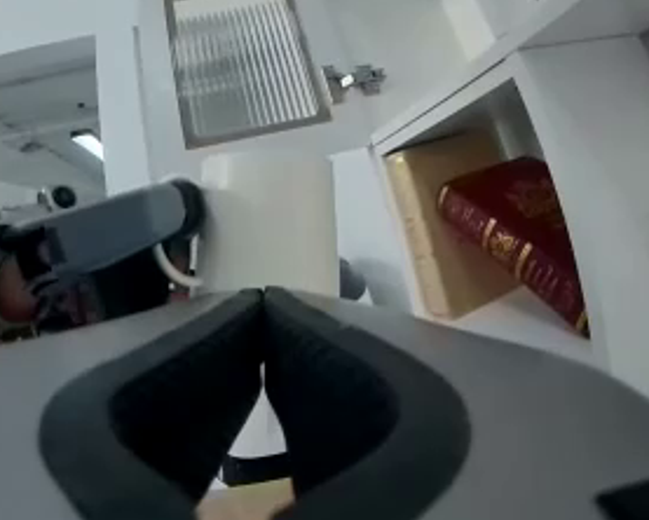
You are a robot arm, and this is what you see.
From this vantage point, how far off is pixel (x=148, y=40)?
39.4 cm from the camera.

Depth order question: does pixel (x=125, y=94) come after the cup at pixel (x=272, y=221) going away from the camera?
yes

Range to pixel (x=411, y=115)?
About 37.5 cm from the camera.

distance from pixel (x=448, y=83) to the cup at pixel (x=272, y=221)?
Somewhere around 23.1 cm.

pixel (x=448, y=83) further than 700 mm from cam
no

